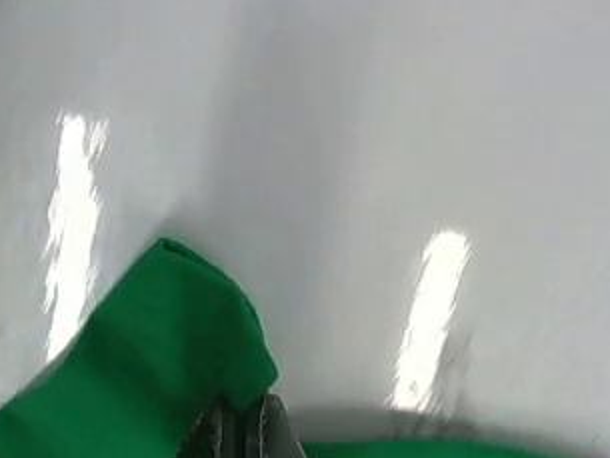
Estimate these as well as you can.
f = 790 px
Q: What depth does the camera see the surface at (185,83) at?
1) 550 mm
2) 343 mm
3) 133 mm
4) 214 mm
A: 3) 133 mm
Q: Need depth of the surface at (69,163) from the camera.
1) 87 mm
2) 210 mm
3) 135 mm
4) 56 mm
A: 3) 135 mm
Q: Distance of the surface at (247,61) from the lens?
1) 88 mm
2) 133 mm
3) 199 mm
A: 2) 133 mm
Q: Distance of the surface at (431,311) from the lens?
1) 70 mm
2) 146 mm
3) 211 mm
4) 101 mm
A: 2) 146 mm
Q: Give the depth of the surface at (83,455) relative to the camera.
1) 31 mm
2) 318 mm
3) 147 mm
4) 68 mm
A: 3) 147 mm
